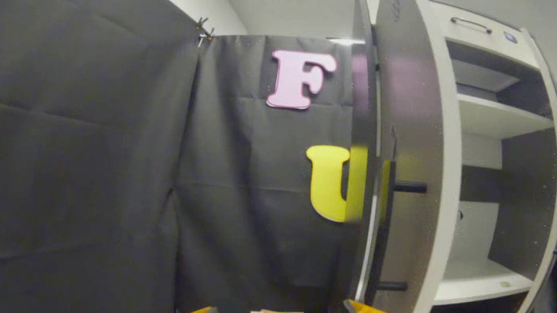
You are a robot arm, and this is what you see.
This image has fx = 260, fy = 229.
Question: How far from the camera would you say the cabinet at (475, 155) is? Reply in plain English.
Answer: Around 60.5 centimeters.

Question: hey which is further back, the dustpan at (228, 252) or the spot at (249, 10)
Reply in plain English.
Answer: I can't see the dustpan here.

Question: Which has the larger distance to the camera, the spot at (273, 227) or the spot at (102, 187)? Reply in plain English.
Answer: Probably the spot at (273, 227).

